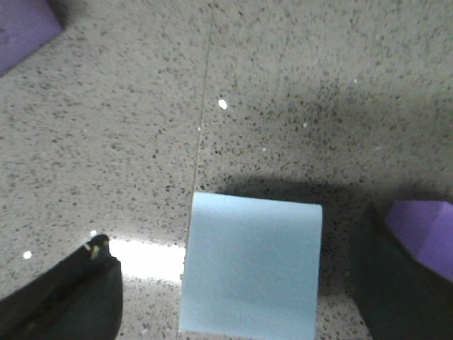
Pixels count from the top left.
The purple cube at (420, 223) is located 92 millimeters from the end effector's fingertips.
